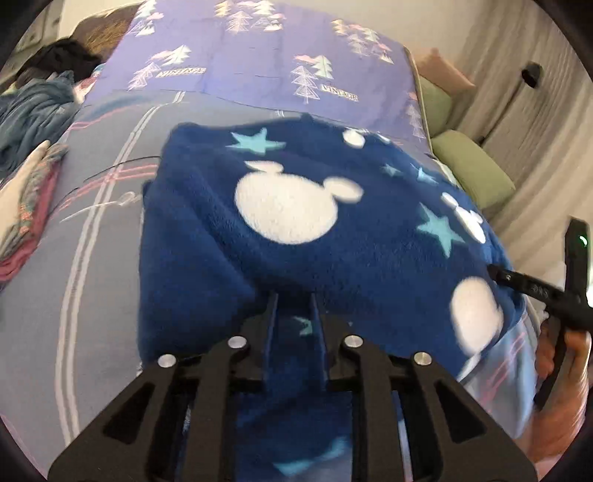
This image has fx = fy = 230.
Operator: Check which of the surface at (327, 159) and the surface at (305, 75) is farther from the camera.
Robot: Of the surface at (327, 159) and the surface at (305, 75), the more remote from the camera is the surface at (305, 75).
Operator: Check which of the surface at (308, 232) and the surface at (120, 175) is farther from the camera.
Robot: Of the surface at (308, 232) and the surface at (120, 175), the more remote from the camera is the surface at (120, 175).
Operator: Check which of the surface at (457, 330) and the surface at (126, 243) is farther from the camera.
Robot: Of the surface at (457, 330) and the surface at (126, 243), the more remote from the camera is the surface at (126, 243).
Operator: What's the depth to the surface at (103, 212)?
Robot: By my estimate, the surface at (103, 212) is 15.6 centimeters from the camera.
